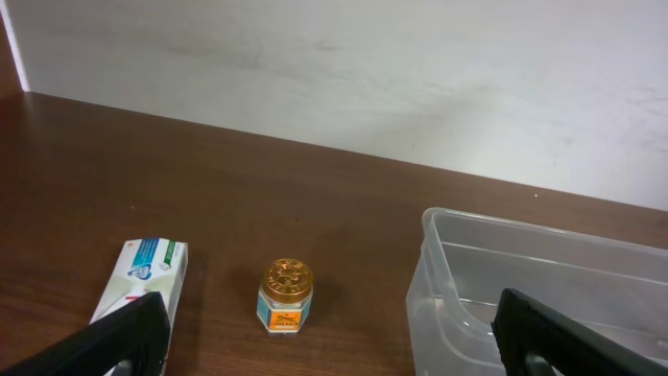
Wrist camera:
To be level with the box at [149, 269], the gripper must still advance 14.1cm.
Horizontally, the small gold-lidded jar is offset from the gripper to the left.
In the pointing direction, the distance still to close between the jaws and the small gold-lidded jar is 12.6cm.
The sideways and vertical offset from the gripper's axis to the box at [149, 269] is 14.8cm to the left and 10.4cm down.
